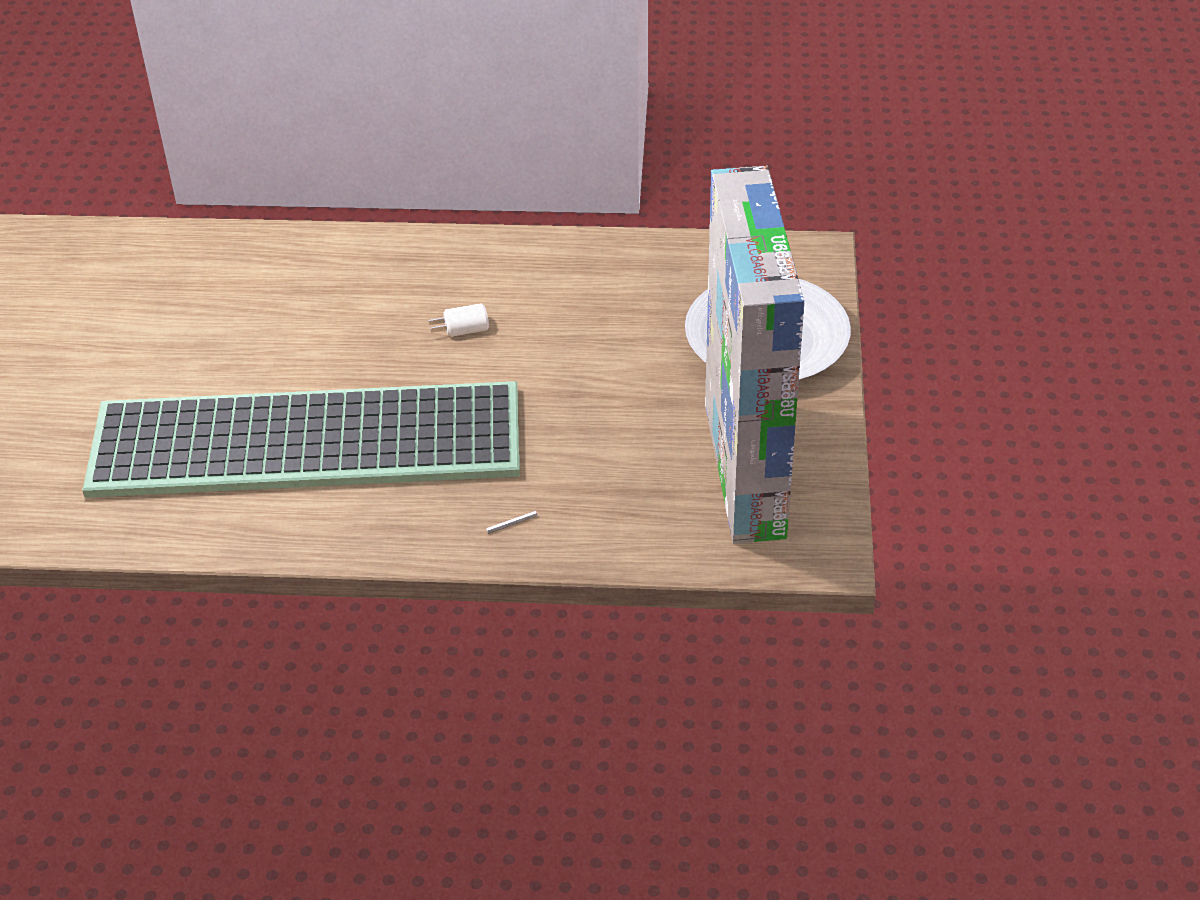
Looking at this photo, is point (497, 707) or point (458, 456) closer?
point (458, 456)

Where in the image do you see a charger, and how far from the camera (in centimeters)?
[462, 320], 200.2 centimeters

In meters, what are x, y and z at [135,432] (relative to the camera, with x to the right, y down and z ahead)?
(-0.474, -0.018, 1.897)

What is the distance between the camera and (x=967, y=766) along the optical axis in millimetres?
2540

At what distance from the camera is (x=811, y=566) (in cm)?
177.1

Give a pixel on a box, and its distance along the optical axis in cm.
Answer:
(752,352), 162.0 cm

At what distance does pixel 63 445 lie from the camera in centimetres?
191.0

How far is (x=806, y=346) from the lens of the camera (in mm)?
1988

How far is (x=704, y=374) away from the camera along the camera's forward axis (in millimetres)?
1966

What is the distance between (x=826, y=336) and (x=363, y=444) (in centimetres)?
50.7

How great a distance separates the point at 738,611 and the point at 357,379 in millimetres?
953

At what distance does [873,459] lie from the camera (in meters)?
2.962

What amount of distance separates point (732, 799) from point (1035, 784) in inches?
16.18

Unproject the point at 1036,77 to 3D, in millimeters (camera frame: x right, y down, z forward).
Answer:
(872, -744, 3714)

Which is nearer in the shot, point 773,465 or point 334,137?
point 773,465

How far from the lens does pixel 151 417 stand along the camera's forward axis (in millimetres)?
1912

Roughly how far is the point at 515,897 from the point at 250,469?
2.701 feet

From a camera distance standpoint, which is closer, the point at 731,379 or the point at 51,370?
the point at 731,379

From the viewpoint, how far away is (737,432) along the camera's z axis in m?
1.689
